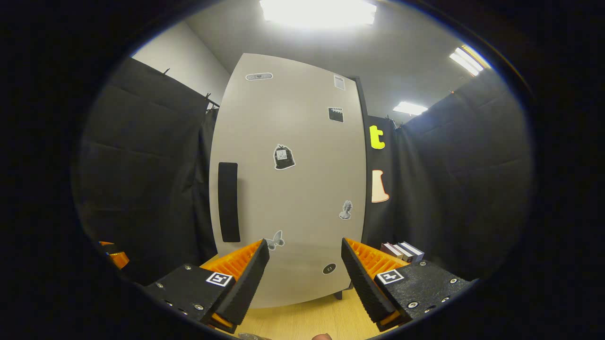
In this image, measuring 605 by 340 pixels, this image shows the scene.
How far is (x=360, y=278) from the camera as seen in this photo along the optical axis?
0.255ft

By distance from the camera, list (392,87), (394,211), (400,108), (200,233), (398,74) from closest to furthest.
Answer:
(200,233) → (394,211) → (398,74) → (392,87) → (400,108)

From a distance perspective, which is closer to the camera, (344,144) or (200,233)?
(344,144)

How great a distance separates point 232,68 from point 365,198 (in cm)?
336.7

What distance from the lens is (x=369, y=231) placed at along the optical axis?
0.98 meters

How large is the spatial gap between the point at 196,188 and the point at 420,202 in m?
1.65

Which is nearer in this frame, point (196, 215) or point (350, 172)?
point (350, 172)

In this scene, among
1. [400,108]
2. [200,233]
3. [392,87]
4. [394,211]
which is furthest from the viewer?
[400,108]

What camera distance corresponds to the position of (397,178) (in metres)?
1.10

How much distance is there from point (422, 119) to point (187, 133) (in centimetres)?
199.4

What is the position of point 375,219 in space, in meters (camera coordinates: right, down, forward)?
(0.554, 0.404, 1.004)

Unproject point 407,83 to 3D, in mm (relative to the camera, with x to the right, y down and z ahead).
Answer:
(1773, -1737, 1661)

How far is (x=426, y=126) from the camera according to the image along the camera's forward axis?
0.84m

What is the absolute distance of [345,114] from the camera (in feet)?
1.22

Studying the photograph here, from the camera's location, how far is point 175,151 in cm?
88.5

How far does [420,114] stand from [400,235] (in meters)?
1.14

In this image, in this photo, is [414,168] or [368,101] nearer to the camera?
[414,168]

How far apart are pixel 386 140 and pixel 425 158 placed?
46.4cm

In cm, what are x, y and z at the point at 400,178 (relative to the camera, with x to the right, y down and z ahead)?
(81.0, 4.8, 106.8)

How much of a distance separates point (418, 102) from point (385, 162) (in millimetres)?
2358

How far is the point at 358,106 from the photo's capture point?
385 mm

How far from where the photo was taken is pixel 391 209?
101.8 centimetres

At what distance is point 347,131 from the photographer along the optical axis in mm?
371
